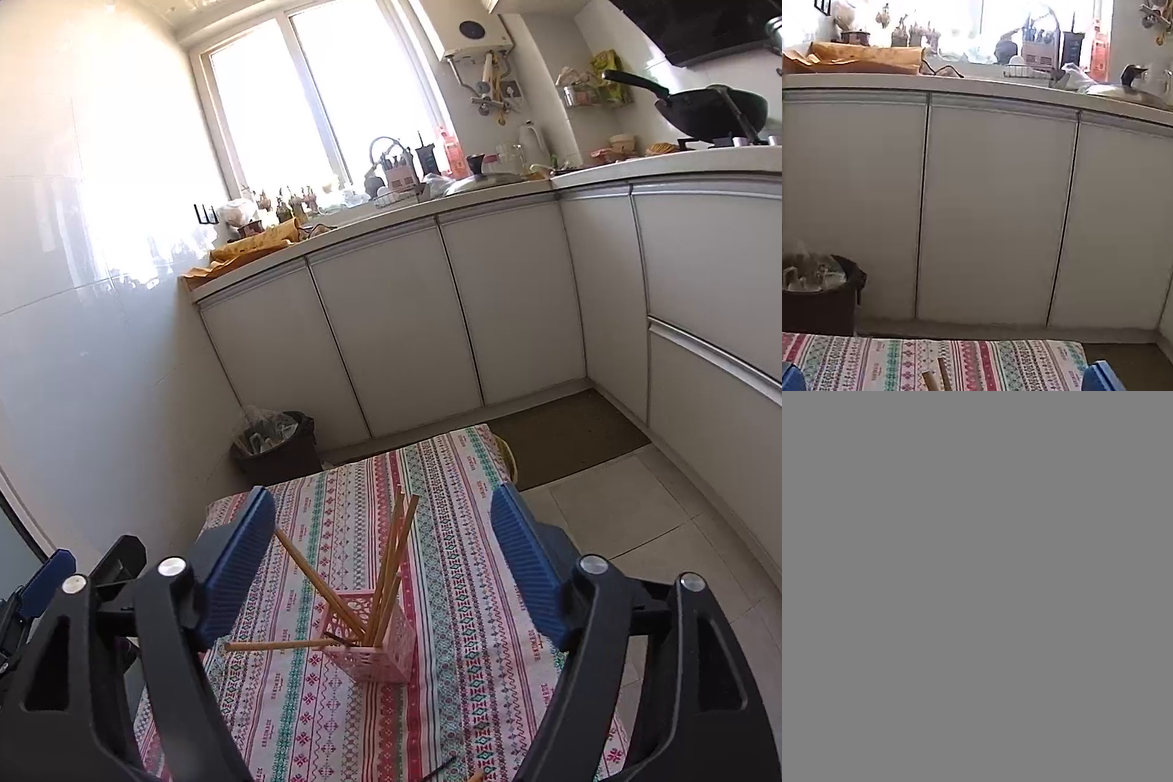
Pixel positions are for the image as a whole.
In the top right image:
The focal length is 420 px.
Q: distance from camera to pixel (848, 145)? Report lengths in meters. Roughly is fine.
A: 1.06
Q: What's farther from the viewpoint: pixel (811, 311) or pixel (957, 46)?
A: pixel (957, 46)
Q: Give the depth of pixel (952, 180) relative to the camera. Report lengths in meters. Roughly is fine.
A: 1.10
Q: Checking: how far is pixel (948, 72) from my camera right now? Report lengths in meters. Roughly is fine.
A: 1.17
Q: Tell me if pixel (1111, 215) is beyond 0.91 meters from the camera.
A: Yes
Q: From pixel (952, 180), how far is pixel (948, 72)? Report lengths in meters. Roughly is fine.
A: 0.32
